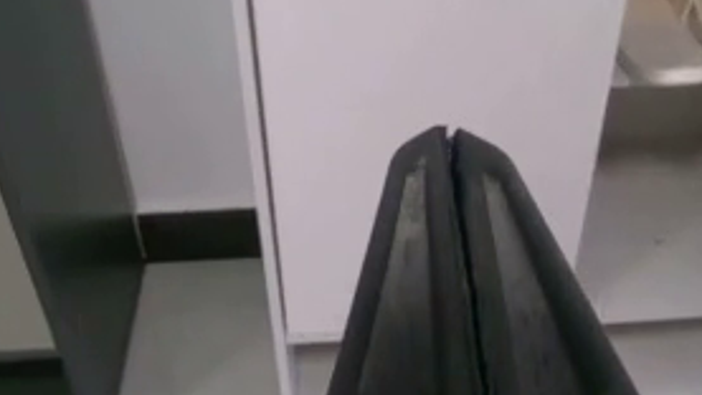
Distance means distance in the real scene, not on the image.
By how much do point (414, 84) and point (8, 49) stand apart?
27.9 centimetres

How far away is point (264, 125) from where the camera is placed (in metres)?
0.538

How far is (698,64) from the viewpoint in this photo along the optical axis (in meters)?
0.581

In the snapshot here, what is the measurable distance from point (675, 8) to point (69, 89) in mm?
497

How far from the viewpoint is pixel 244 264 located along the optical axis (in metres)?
0.918

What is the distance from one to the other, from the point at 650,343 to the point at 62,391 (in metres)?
0.528

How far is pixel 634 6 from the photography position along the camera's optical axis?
65.5 centimetres

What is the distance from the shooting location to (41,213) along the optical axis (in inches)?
24.44

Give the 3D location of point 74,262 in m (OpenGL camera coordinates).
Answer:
(-0.226, -0.053, -0.688)

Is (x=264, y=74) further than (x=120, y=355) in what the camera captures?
No

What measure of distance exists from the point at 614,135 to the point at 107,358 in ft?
1.773

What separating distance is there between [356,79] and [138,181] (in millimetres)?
419

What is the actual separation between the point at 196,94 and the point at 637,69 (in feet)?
1.389

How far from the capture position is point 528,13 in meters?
0.496

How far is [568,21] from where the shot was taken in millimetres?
499

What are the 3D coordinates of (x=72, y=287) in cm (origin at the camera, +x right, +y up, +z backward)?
(-22.4, -7.2, -67.6)

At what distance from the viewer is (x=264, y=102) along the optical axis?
1.728 ft

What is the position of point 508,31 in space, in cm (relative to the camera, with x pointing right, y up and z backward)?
(9.7, 10.2, -50.3)

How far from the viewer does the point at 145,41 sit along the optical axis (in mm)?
777

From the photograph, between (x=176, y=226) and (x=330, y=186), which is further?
(x=176, y=226)
